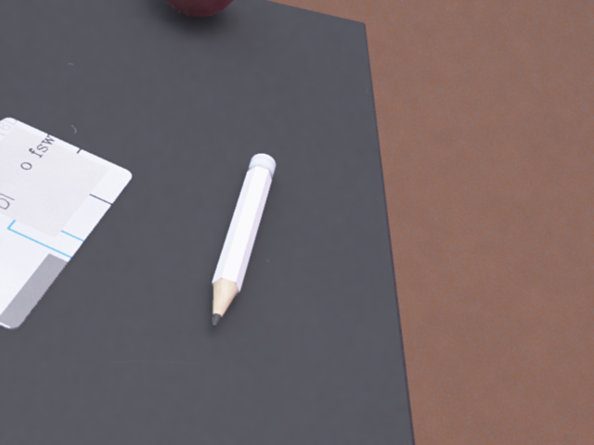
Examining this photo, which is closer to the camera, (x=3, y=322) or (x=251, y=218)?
(x=3, y=322)

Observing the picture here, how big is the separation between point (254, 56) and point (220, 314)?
0.16 m

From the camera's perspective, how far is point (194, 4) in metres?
0.43

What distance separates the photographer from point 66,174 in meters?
0.35

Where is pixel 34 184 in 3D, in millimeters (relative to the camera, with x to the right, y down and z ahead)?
(-94, -14, 346)

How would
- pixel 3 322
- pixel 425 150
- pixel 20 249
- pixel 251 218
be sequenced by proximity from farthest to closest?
pixel 425 150, pixel 251 218, pixel 20 249, pixel 3 322

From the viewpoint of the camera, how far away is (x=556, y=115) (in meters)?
1.89

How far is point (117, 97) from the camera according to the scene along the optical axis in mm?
392

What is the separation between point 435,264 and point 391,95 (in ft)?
1.35

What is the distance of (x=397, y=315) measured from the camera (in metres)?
0.35

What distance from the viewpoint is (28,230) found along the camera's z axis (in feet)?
1.08

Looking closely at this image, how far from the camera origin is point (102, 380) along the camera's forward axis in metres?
0.30

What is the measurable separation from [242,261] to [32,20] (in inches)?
6.16

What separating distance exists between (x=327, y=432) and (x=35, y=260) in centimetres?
11.3

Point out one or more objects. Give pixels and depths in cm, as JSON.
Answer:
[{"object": "card", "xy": [45, 211], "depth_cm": 33.8}]

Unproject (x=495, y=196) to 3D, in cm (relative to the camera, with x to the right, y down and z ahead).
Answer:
(34.3, -4.6, 166.0)

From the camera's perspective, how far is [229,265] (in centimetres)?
33.3

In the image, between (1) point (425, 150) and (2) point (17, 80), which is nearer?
(2) point (17, 80)
